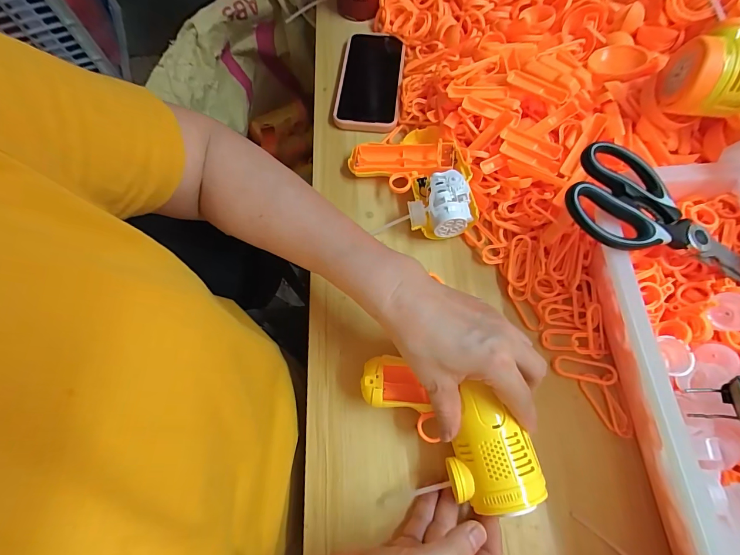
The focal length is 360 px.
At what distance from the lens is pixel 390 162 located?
411 mm

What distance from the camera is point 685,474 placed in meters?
0.245

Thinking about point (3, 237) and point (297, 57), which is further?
point (297, 57)

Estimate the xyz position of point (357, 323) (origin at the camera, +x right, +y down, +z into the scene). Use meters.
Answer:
(-0.012, 0.047, 0.355)

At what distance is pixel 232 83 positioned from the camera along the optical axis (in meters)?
0.697

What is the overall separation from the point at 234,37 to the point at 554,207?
64.9 cm

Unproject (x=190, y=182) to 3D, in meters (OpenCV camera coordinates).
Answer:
(-0.142, -0.075, 0.286)

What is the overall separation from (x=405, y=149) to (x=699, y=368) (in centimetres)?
33.1

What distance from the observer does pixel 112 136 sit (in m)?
0.213

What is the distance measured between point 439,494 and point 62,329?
281mm

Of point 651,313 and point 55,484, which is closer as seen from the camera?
point 55,484

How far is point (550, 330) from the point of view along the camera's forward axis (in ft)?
1.138

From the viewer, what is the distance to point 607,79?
36.5 cm

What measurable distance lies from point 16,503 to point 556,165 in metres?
0.440

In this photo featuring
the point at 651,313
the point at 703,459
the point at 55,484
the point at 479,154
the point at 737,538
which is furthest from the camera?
the point at 479,154

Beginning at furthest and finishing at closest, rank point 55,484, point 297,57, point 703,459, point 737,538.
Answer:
point 297,57, point 703,459, point 737,538, point 55,484

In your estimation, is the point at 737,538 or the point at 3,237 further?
the point at 737,538

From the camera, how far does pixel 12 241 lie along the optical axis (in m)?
0.162

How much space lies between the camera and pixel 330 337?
1.160ft

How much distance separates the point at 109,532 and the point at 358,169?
1.192ft

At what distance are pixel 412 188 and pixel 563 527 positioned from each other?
0.343 metres

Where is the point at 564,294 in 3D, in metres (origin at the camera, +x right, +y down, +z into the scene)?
(0.195, 0.017, 0.355)

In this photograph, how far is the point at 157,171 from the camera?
0.243m
